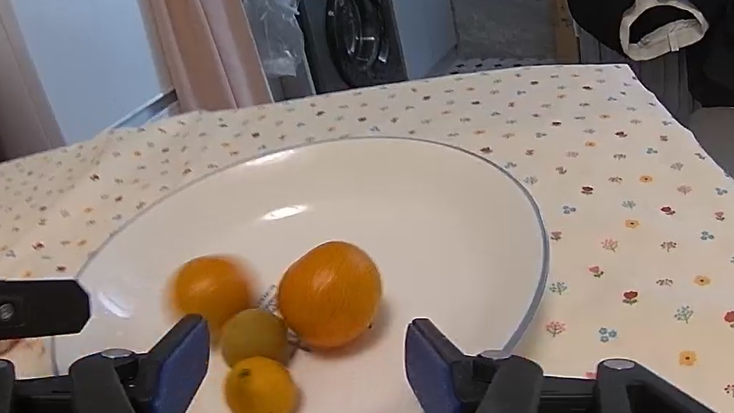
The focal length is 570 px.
1. A scanner reads this picture one horizontal line at a time, beginning with the bottom line. Which of the yellow fruit seen at (260,392) or the orange seen at (332,288) does it reach first?
Options: the yellow fruit | the orange
the yellow fruit
2. Ranking the objects by how close they appear to the image's bottom edge, closest first, does the yellow fruit seen at (260,392) rank above the orange seen at (332,288)?
Options: no | yes
yes
